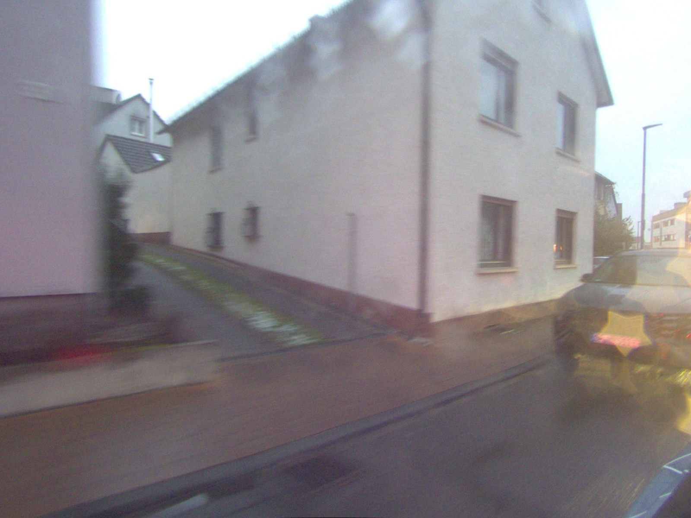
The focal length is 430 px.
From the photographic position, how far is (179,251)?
1460 centimetres

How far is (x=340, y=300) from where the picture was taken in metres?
8.78

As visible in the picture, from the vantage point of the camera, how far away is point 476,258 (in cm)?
783

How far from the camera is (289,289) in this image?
31.4 ft

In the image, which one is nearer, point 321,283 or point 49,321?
point 49,321

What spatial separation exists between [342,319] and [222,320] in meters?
2.05

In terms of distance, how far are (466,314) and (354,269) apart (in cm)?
223

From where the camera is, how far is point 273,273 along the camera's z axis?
1093cm

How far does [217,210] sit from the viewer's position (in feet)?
44.6

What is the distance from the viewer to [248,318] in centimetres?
705

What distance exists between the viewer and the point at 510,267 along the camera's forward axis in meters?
8.65

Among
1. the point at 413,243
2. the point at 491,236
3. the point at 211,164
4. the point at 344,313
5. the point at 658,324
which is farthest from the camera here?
the point at 211,164

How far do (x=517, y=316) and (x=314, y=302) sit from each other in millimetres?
4167

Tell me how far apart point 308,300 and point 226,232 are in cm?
550

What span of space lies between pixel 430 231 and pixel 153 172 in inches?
609

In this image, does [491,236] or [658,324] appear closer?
[658,324]

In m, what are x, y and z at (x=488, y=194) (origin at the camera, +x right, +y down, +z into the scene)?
(2.72, -1.18, 8.21)

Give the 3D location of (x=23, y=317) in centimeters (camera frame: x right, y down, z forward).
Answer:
(-268, 47, 349)

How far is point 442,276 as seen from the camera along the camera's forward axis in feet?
23.2

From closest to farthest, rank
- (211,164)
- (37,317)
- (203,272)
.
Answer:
(37,317)
(203,272)
(211,164)

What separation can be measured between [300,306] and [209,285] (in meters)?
2.26

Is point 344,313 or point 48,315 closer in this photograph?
point 48,315

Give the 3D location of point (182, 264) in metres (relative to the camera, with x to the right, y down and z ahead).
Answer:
(-4.40, 0.14, 11.42)
